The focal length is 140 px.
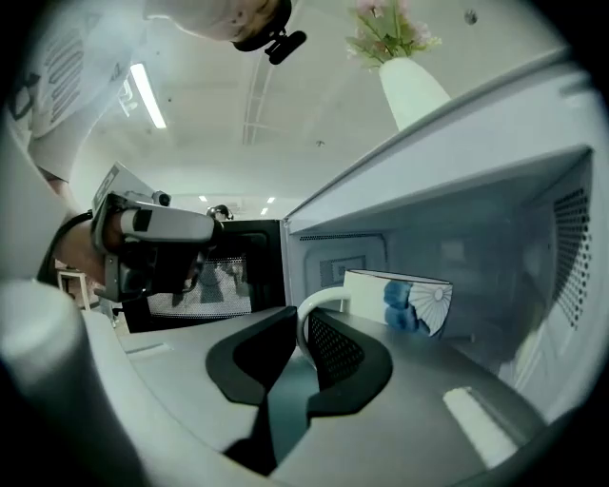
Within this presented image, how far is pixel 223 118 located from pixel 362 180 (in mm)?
3346

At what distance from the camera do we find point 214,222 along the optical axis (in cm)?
11.9

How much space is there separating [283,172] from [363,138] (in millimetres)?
2122

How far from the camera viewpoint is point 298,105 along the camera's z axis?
6.745 feet

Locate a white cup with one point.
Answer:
(401, 301)

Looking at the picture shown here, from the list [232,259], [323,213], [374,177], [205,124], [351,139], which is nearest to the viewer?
[374,177]

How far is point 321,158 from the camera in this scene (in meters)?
3.545

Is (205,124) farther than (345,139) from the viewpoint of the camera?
No

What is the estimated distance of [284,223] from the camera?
0.778 feet

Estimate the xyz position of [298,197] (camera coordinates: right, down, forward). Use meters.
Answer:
(-0.160, -1.015, 3.402)

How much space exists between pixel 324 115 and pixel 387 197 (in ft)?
10.919

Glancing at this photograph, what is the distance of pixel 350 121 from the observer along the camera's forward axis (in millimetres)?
2440

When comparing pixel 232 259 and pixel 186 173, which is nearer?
pixel 232 259

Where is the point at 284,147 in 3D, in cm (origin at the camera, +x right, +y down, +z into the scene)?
(-51.1, -223.8, 316.0)

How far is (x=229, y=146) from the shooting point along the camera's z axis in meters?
2.662

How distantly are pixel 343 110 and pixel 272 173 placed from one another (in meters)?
2.000

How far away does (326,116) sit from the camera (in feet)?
7.676

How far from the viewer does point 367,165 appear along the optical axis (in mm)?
84
